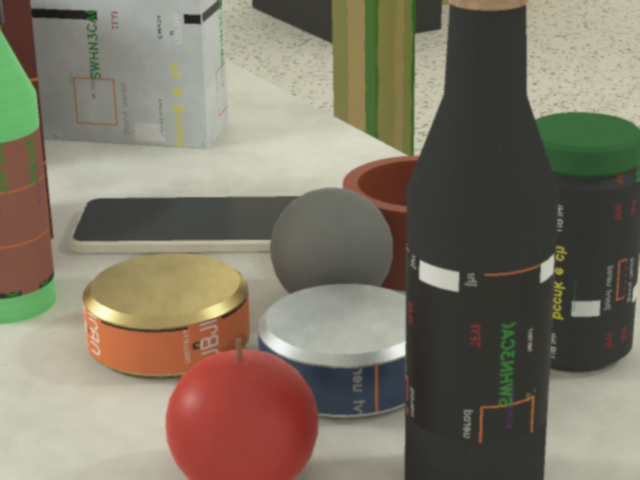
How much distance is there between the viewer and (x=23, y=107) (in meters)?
0.739

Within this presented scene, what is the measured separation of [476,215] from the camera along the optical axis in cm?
53.8

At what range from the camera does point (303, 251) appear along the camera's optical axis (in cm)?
74.6

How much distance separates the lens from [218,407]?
584mm

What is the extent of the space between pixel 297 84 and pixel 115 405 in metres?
2.837

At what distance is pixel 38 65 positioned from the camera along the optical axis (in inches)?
40.60

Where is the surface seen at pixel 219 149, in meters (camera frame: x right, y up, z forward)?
(-0.072, 0.065, 1.027)

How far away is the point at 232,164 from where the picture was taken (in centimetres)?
99.8

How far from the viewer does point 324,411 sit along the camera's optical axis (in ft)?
2.193

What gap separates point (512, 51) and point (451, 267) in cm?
8.5

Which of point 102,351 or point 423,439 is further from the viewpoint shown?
point 102,351

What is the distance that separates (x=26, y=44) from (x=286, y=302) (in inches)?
9.51

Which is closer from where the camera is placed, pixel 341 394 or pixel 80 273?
pixel 341 394

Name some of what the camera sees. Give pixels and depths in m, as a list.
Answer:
- ball [330,241]: 0.743 m
- can [164,314]: 0.701 m

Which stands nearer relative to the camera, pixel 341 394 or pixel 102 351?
pixel 341 394

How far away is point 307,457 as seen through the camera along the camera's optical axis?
0.604 metres

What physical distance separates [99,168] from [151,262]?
0.252 metres

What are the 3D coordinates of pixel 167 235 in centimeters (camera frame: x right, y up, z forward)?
(-9.2, 0.3, 86.2)
